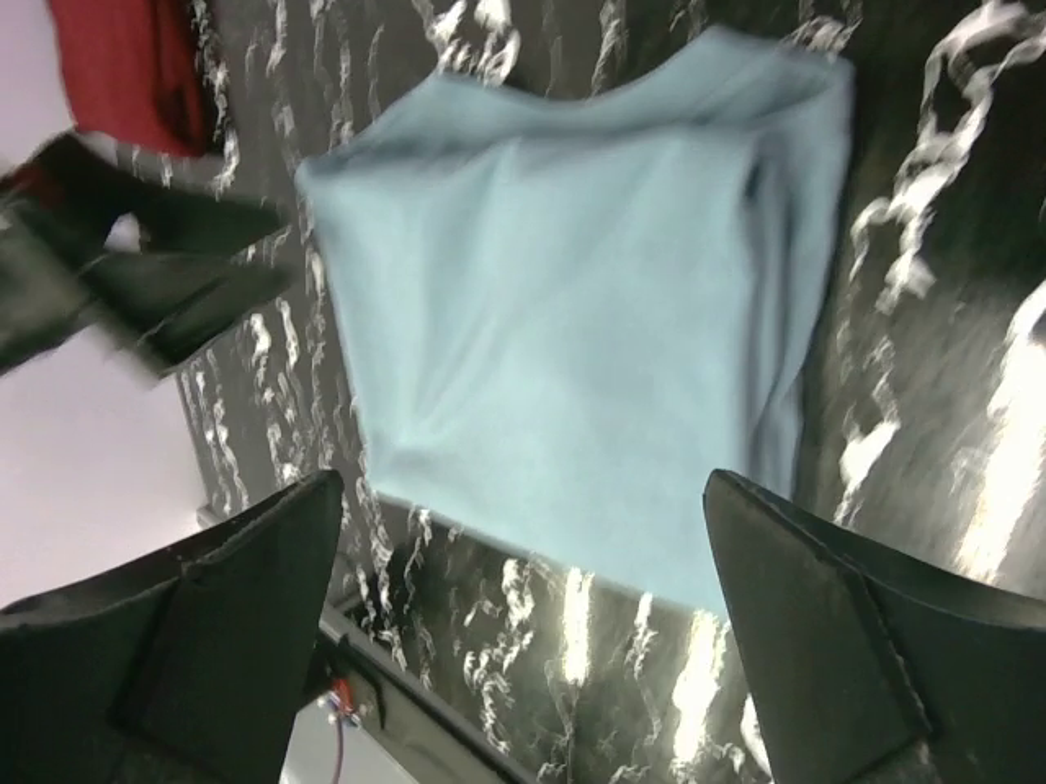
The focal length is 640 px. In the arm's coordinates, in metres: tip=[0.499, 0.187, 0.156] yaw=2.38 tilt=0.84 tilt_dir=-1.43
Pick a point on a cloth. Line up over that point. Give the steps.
Cloth: pixel (579, 286)
Spot straight below the gripper: (733, 360)
Gap right in the picture: about -0.066 m
Gap up in the picture: about 0.017 m
Picture right, in the arm's axes = (cos(yaw), sin(yaw)) = (cos(2.38), sin(2.38)) = (-0.724, 0.690)
Picture up, in the arm's axes = (-sin(yaw), cos(yaw)) = (-0.690, -0.724)
Move = gap right * picture right + gap up * picture up = -0.066 * (-0.724, 0.690) + 0.017 * (-0.690, -0.724) = (0.036, -0.058) m
Target = tip + move = (0.499, 0.187) + (0.036, -0.058) = (0.535, 0.129) m
Distance to move = sqrt(0.036^2 + (-0.058)^2) = 0.068 m
Already lined up (within 0.02 m)? 0.068 >= 0.02, so no
